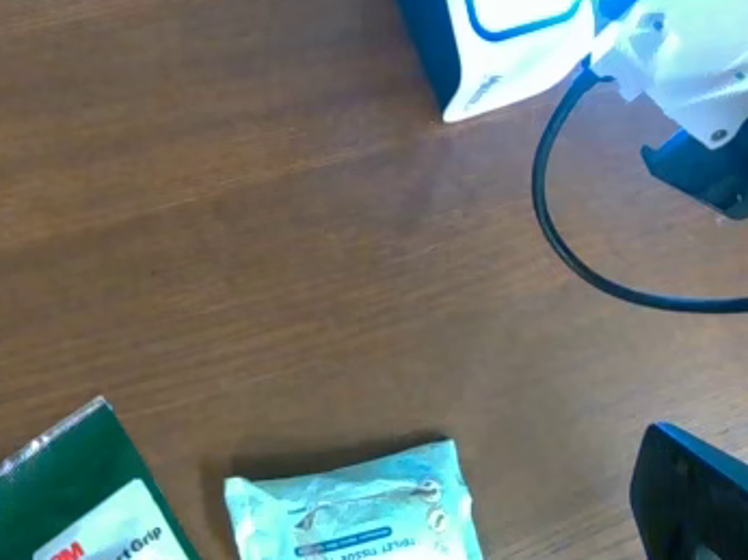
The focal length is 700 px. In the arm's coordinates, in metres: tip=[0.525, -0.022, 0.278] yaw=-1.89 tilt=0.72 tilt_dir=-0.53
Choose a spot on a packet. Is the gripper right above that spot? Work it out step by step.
Packet: at (355, 535)
Where the gripper would land: (189, 410)
Gap right in the picture ≈ 0.081 m
Gap up in the picture ≈ -0.057 m
Picture right, in the arm's axes = (cos(yaw), sin(yaw)) = (cos(-1.89), sin(-1.89)) = (-0.314, -0.949)
Picture up, in the arm's axes = (-sin(yaw), cos(yaw)) = (0.949, -0.314)
Move = gap right × picture right + gap up × picture up = 0.081 × (-0.314, -0.949) + (-0.057) × (0.949, -0.314) = (-0.080, -0.059) m
Target = tip + move = (0.525, -0.022) + (-0.080, -0.059) = (0.445, -0.081) m
Distance to move = √((-0.080)² + (-0.059)²) = 0.099 m
Lined up (within 0.02 m)? 0.099 ≥ 0.02, so no
